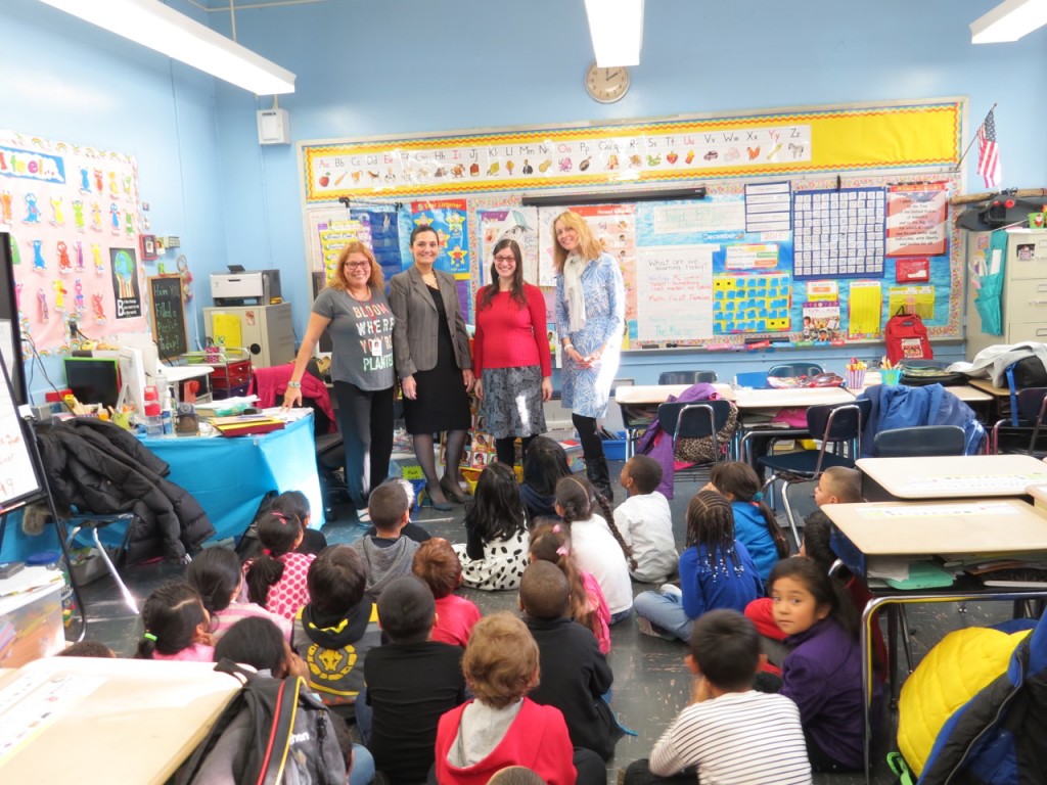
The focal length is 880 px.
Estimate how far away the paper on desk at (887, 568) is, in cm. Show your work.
Opposite edges: (866, 567), (908, 569)
Physical span ≈ 10.4 cm
Apparent span = √((908 − 866)² + (569 − 567)²) = 42 px
Depth = focal length × physical span ÷ apparent span = 880 × 10.4 ÷ 42 = 217.9 cm
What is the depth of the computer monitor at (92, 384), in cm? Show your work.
Opposite edges: (66, 381), (120, 381)
Physical span ≈ 27.1 cm
Apparent span = 120 − 66 = 54 px
Depth = focal length × physical span ÷ apparent span = 880 × 27.1 ÷ 54 = 441.6 cm
